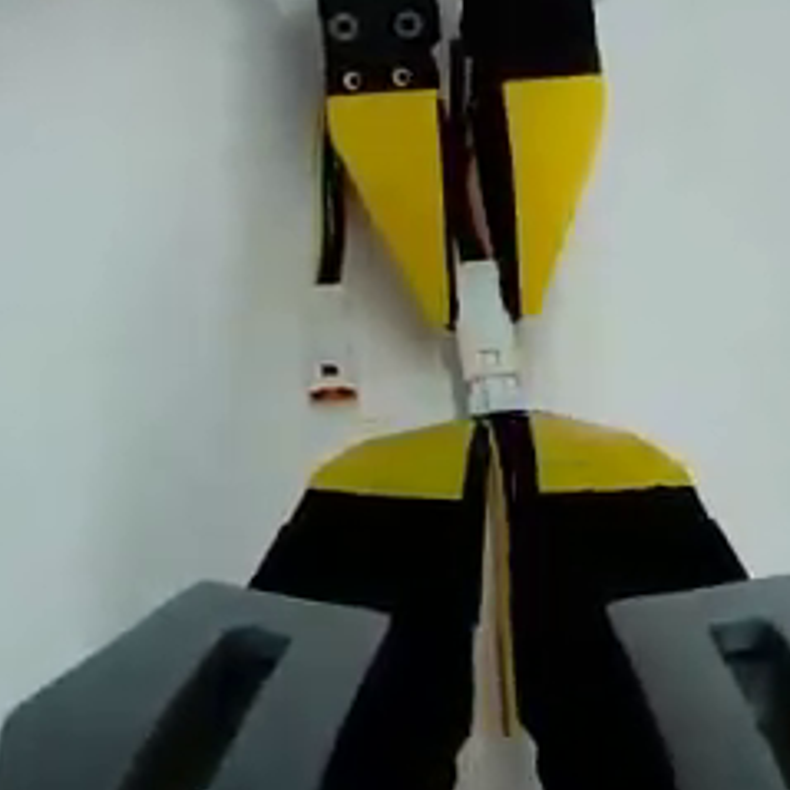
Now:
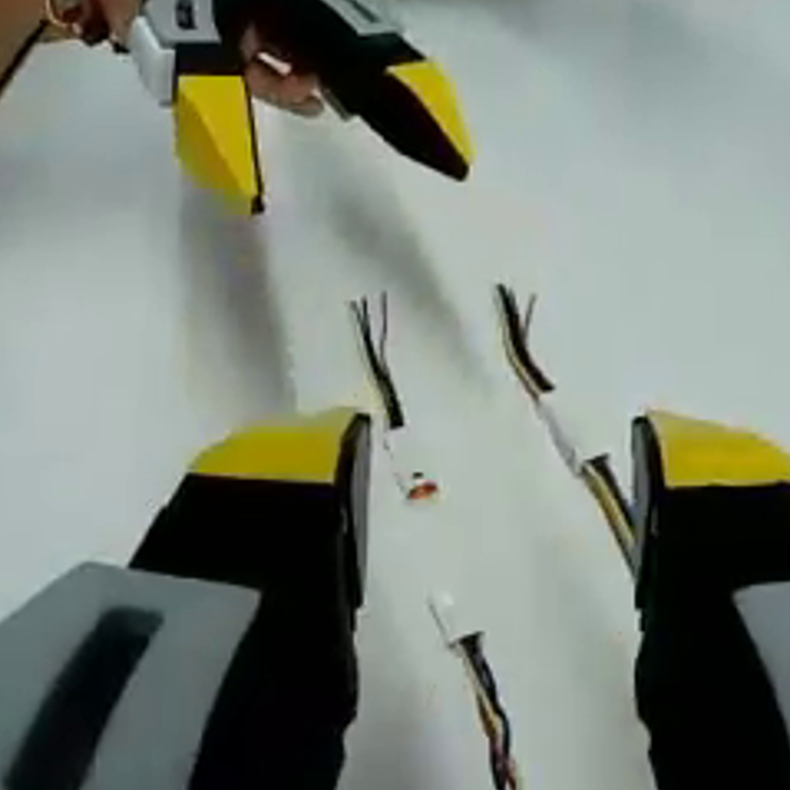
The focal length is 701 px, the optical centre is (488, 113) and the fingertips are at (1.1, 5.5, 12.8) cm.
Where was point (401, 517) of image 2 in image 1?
[303, 421]
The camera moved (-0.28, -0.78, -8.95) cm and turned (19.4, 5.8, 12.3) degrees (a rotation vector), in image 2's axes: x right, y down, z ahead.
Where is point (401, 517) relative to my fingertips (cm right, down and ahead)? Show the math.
Same point in image 1: (303, 421)
Lens distortion: large, but it mostly cancels out here
With the camera's turn undone = (303, 421) rotated by (-19.4, -5.8, -12.3) degrees = (286, 843)
Disparity in y = 843 - 517 = 326 px
Pixels from centre = 843 - 113 = 730 px
Depth = (focal length × move down - pixels from centre × move ahead) / disparity = (701 × (-0.78) - 730 × (-8.95)) / 326 = (-546.78 - (-6533.5)) / 326 = 5986.72 / 326 = 18.4 cm
Right of the camera ≈ -2.6 cm
Down from the camera ≈ 12.2 cm
From the fingertips = (right, down, depth) - fingertips = (-2.6, 12.2, 18.4) - (1.1, 5.5, 12.8) = (-3.7, 6.7, 5.6) cm
If I closed now, would that point be between the fingertips? no
